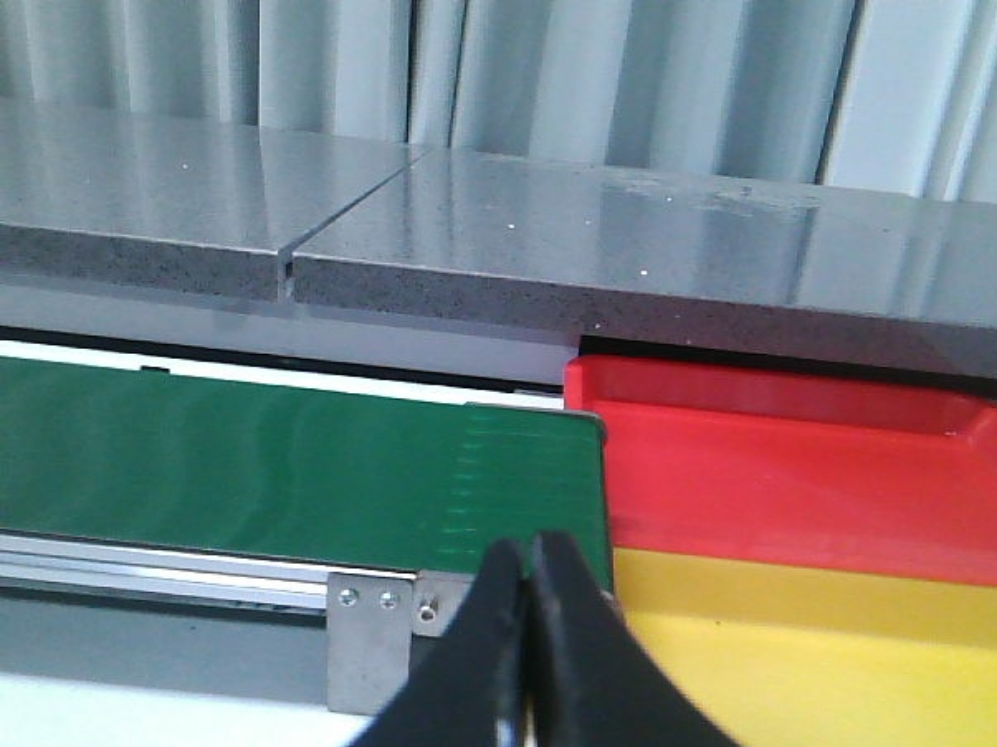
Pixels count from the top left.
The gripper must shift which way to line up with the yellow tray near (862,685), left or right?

Right

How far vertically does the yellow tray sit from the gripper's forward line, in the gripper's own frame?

Down by 18.9 centimeters

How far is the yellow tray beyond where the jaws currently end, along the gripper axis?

Approximately 20.2 centimeters

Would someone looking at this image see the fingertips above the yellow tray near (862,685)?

Yes

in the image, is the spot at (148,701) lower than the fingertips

Yes

